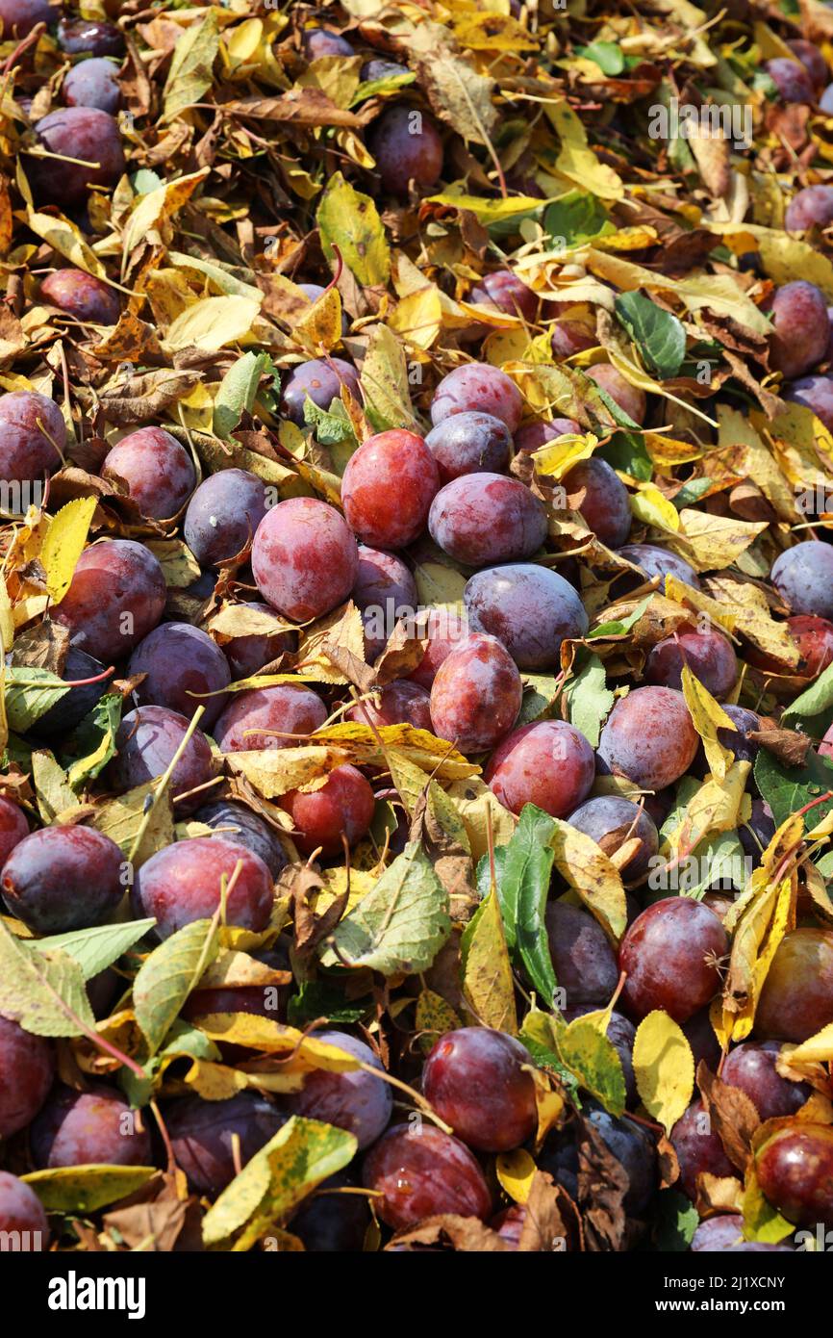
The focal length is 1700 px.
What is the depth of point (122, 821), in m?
0.528
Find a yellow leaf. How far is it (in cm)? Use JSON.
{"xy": [664, 1067], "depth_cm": 52.9}
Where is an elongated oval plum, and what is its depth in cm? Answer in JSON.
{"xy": [201, 885], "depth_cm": 50.6}
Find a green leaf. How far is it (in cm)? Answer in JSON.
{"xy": [530, 895], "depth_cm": 54.5}
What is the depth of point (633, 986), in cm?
54.1
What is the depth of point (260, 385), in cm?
67.1
